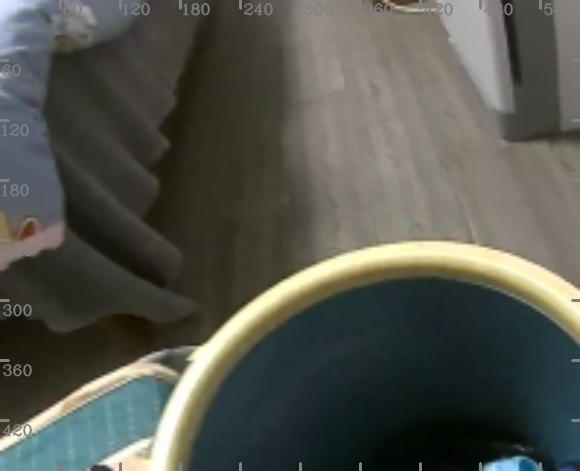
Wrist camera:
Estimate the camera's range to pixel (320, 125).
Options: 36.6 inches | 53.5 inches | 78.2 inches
36.6 inches

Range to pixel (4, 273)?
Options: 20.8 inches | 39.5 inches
20.8 inches

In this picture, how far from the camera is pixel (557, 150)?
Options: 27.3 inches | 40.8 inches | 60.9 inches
27.3 inches

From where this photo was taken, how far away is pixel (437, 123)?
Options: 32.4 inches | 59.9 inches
32.4 inches

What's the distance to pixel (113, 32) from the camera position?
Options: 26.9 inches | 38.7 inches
26.9 inches

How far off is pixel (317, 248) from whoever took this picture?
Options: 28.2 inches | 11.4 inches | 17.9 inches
28.2 inches

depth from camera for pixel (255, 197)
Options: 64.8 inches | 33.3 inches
33.3 inches

